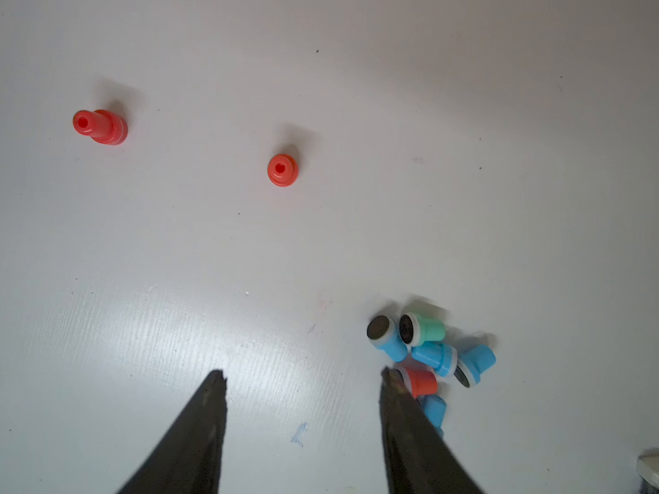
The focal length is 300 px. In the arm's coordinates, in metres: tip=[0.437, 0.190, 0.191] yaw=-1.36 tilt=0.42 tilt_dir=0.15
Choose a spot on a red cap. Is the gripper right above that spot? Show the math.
Red cap: at (283, 164)
Going straight down, the gripper lands at: (296, 269)
Error right in the image ≈ -0.012 m
Error up in the image ≈ 0.084 m
Image right, in the arm's axes = (cos(yaw), sin(yaw)) = (cos(-1.36), sin(-1.36)) = (0.209, -0.978)
Image up, in the arm's axes = (-sin(yaw), cos(yaw)) = (0.978, 0.209)
Move = error right · image right + error up · image up = -0.012 · (0.209, -0.978) + 0.084 · (0.978, 0.209) = (0.080, 0.029) m
Target = tip + move = (0.437, 0.190) + (0.080, 0.029) = (0.517, 0.219) m
Length of the move = √(0.080² + 0.029²) = 0.085 m
Lined up (within 0.02 m)? 0.085 ≥ 0.02, so no
